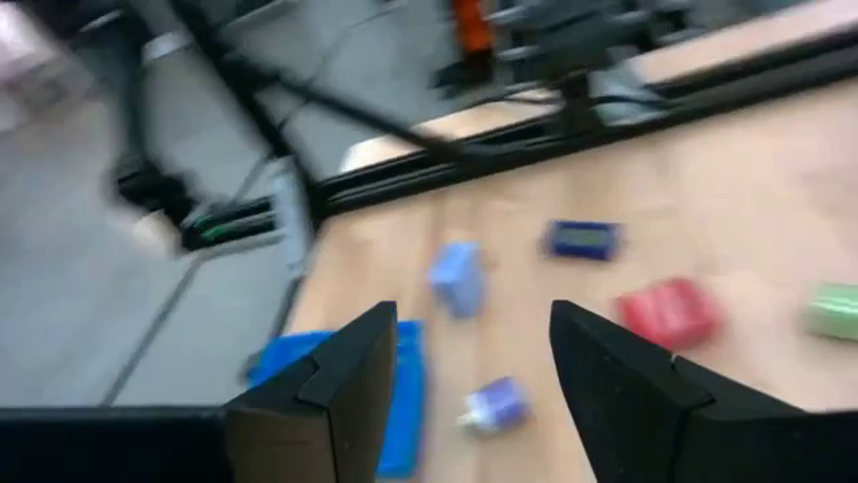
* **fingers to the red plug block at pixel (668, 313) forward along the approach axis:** 6.9 inches
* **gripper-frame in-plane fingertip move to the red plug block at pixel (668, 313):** 6.3 inches right, then 3.9 inches down
